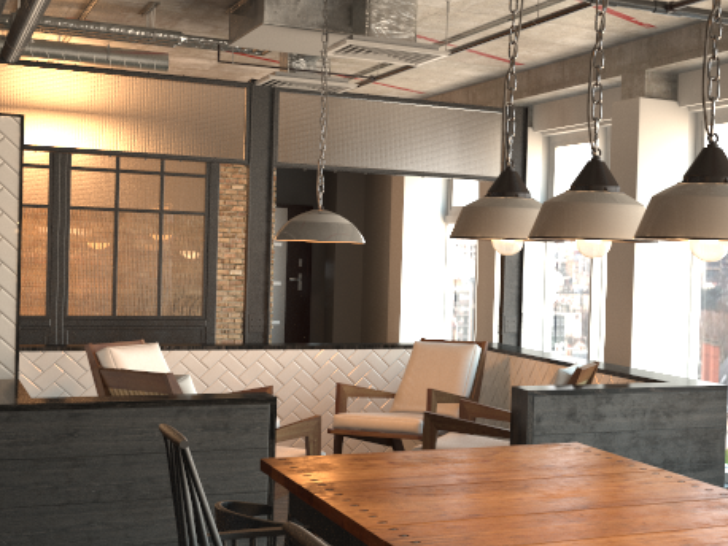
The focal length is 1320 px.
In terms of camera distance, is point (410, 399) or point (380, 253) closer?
point (410, 399)

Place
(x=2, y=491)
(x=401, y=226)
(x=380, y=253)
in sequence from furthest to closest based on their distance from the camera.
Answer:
(x=380, y=253), (x=401, y=226), (x=2, y=491)

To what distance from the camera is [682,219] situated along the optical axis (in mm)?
2942

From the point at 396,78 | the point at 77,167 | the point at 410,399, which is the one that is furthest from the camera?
the point at 396,78

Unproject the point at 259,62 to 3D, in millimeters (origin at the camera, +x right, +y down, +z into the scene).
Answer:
(-813, -1806, 12445)

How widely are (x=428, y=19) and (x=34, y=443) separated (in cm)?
434

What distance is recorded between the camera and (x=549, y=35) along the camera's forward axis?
968cm

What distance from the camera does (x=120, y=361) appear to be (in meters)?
8.84

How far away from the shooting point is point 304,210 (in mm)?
18329

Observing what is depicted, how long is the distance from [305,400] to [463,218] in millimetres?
5964

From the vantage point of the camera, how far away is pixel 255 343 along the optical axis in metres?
10.2

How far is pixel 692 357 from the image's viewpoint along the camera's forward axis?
9.51 meters

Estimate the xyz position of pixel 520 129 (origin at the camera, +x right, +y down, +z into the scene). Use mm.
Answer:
(1247, -1199, 11282)

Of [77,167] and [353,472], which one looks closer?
[353,472]

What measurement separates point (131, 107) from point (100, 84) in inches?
9.2

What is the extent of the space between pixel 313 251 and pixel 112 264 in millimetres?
6964

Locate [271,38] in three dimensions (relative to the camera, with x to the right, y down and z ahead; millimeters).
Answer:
(-543, -1510, 9324)

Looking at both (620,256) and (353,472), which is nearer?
(353,472)

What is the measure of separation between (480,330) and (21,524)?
21.5 ft

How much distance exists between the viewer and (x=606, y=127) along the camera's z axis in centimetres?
1104

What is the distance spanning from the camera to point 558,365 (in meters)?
8.89

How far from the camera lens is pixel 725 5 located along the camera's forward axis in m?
7.96

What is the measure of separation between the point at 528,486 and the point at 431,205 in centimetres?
1074
